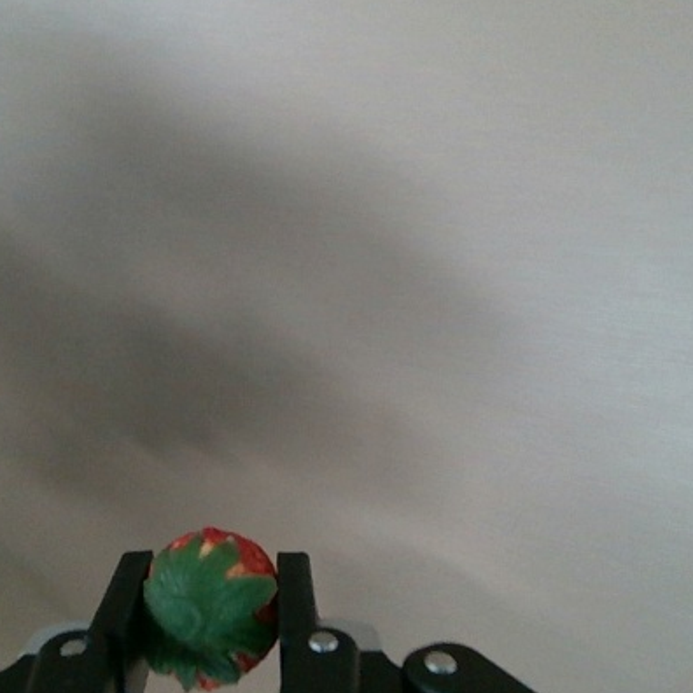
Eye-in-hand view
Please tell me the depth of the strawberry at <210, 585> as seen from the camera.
Approximately 13.5 cm.
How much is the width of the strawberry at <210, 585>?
Roughly 2.6 cm.
